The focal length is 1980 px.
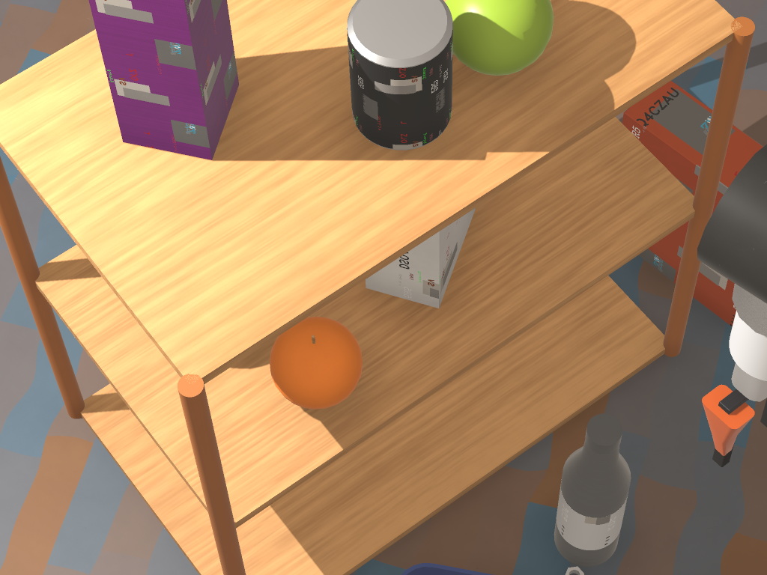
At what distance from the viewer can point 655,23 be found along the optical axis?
4.936 ft

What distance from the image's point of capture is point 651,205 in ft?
5.653

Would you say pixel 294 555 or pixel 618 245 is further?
pixel 294 555

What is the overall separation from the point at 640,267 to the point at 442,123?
60.6 cm

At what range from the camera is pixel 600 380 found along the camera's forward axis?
1.924m

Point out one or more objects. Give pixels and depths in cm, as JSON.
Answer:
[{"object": "bottle", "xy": [593, 496], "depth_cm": 171.1}]

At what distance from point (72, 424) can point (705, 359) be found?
0.624 metres

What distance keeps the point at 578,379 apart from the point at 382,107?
596 mm

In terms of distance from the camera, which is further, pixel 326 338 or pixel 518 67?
pixel 326 338

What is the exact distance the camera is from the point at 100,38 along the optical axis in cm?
135.0

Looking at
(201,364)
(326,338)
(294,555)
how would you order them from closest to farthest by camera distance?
1. (201,364)
2. (326,338)
3. (294,555)

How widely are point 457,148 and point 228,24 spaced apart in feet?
0.623

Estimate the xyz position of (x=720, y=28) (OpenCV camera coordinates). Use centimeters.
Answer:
(25.6, -19.7, 150.1)

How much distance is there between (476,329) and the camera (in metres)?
1.666

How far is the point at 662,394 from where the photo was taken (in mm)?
1927

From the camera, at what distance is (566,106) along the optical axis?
146.8 cm

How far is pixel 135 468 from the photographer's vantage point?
1.888 meters

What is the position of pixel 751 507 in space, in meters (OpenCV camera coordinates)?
(0.348, 0.208, 1.866)
